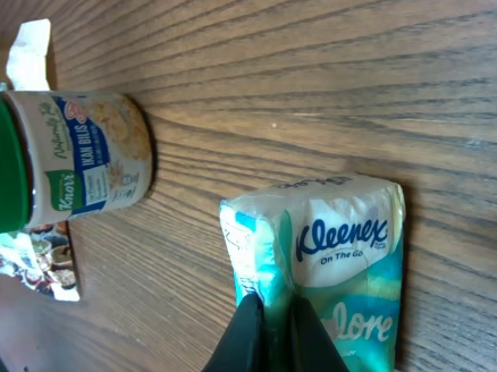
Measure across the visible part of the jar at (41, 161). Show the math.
Physical size ≈ 6.1 cm
Edges: (41, 92), (41, 223)
Size in pixels = 223 - 92 = 131 px
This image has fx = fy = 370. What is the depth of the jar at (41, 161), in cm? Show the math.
Distance from the camera = focal length × physical size / size in pixels = 370 × 6.1 / 131 = 17.2 cm
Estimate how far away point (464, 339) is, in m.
0.110
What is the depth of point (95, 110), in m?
0.181
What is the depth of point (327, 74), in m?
0.126
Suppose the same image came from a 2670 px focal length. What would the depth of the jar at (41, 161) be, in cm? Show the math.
Distance from the camera = focal length × physical size / size in pixels = 2670 × 6.1 / 131 = 124.3 cm
